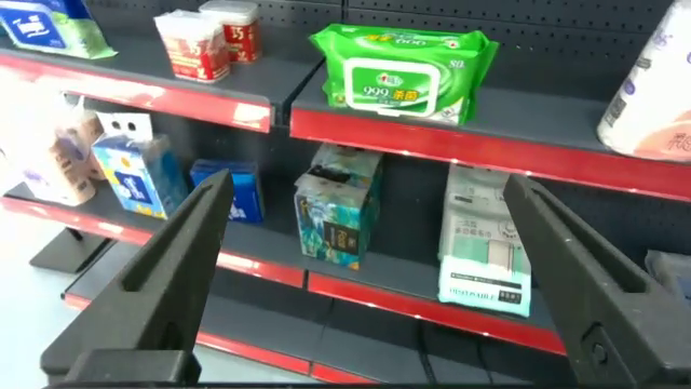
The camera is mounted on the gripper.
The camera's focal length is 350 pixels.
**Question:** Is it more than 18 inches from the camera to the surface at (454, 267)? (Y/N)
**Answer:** Y.

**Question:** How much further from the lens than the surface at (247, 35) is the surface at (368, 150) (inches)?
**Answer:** 8.2 inches.

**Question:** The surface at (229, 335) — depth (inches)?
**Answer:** 39.0 inches.

